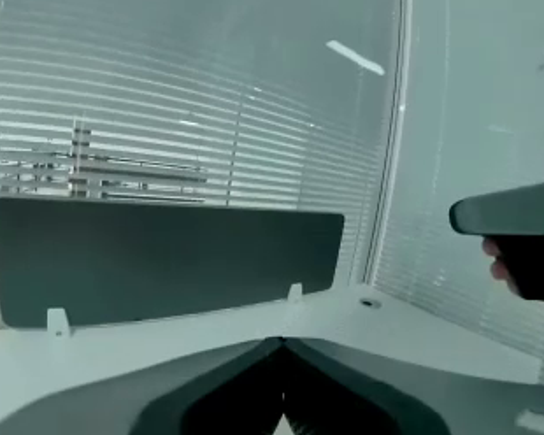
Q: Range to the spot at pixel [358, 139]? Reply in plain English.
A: Its depth is about 78.5 cm.
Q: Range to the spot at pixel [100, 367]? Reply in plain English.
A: Its depth is about 35.7 cm.
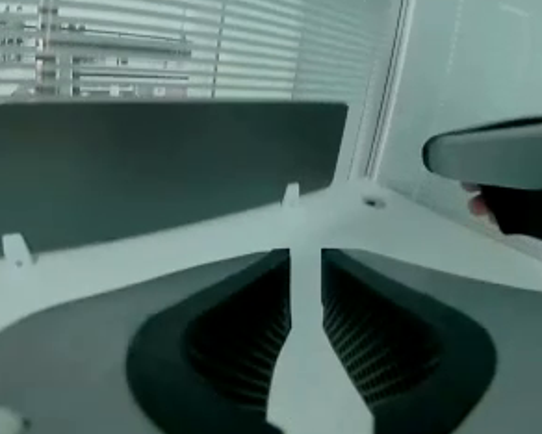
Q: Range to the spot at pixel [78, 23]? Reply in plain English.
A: Its depth is about 28.6 cm.
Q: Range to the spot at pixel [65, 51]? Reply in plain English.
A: Its depth is about 29.9 cm.
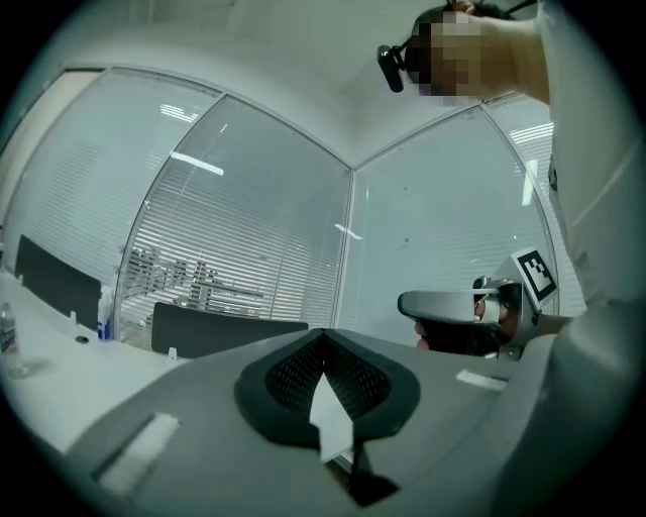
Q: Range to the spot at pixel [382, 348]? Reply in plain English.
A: Its depth is about 7.1 cm.
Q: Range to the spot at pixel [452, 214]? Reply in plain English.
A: Its depth is about 61.5 cm.
